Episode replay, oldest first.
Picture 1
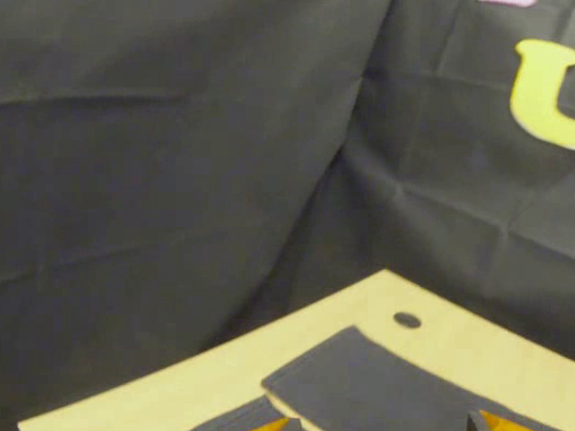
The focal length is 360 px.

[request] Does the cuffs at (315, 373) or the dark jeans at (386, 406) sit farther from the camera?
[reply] cuffs
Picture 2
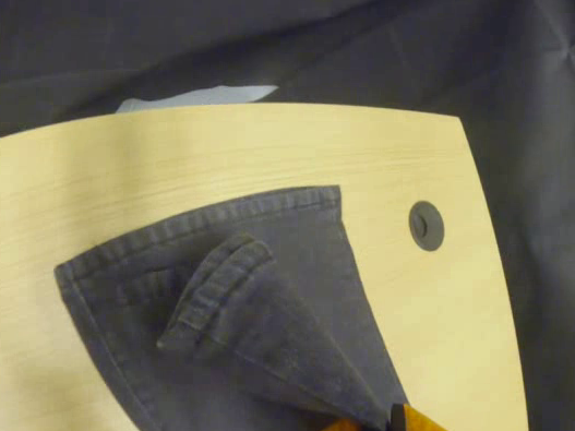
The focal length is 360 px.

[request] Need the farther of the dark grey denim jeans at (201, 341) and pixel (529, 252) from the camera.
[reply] pixel (529, 252)
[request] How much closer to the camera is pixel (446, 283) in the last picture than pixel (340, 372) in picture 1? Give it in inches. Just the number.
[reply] 3.6
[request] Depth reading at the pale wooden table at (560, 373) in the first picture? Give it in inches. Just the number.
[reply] 19.3
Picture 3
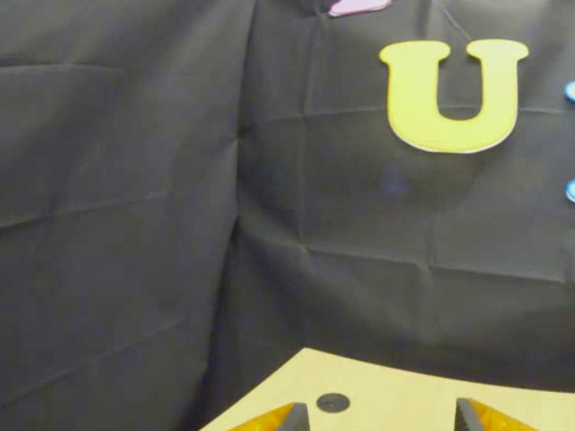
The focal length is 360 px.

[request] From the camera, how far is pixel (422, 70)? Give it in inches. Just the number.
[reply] 30.4
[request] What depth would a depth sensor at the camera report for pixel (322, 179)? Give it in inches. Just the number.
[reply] 38.6
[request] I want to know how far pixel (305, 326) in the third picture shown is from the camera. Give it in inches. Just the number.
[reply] 41.0
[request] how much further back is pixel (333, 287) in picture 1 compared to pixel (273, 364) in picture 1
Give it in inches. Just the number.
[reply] 31.7
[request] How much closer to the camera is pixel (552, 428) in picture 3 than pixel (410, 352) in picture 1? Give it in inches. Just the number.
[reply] 8.7
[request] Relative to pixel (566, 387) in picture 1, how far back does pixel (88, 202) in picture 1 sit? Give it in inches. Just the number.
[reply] 12.3
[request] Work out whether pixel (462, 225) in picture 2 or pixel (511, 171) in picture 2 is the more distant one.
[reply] pixel (511, 171) in picture 2
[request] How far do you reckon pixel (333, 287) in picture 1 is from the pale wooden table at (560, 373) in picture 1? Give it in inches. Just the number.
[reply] 35.6
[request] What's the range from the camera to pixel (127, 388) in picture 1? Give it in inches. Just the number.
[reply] 15.8
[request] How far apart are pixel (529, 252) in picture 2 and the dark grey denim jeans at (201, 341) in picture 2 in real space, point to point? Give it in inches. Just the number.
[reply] 25.2
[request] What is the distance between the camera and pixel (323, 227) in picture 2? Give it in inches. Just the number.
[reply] 12.1
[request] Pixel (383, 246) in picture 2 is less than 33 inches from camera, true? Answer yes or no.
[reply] yes
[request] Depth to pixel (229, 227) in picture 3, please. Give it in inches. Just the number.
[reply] 49.0
